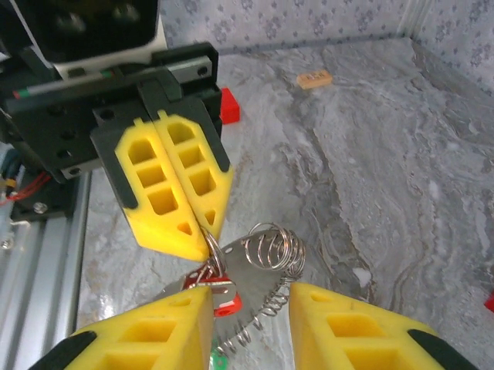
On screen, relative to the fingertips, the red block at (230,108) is higher.
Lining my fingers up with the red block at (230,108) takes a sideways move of 1.1 inches left.
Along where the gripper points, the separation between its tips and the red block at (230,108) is 16.2 inches.
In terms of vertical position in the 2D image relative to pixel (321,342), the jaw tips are further up.
